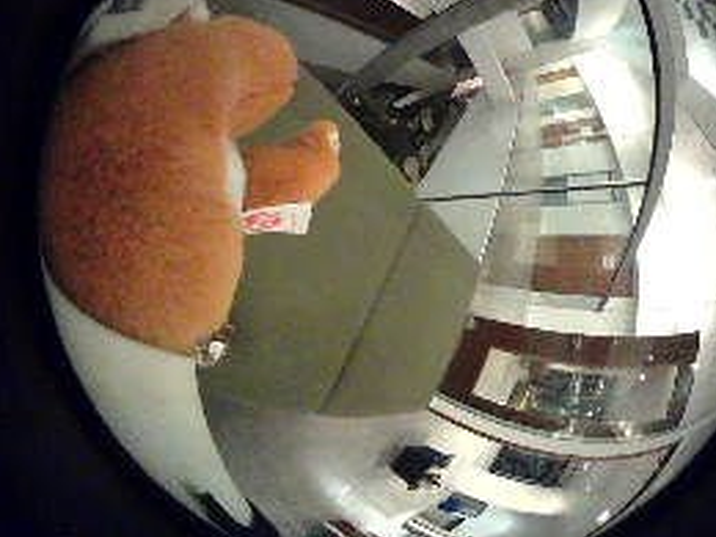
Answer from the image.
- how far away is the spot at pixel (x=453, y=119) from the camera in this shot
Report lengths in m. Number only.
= 4.04
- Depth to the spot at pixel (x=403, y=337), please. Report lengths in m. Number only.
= 0.68
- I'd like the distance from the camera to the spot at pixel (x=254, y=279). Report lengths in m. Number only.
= 0.41
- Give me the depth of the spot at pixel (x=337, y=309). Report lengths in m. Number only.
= 0.53
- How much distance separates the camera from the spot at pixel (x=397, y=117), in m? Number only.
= 4.89
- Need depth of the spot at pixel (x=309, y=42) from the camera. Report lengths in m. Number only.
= 2.54
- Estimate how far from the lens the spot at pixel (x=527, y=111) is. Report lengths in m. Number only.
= 2.18
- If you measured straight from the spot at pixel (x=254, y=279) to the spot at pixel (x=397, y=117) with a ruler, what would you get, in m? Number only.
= 6.37
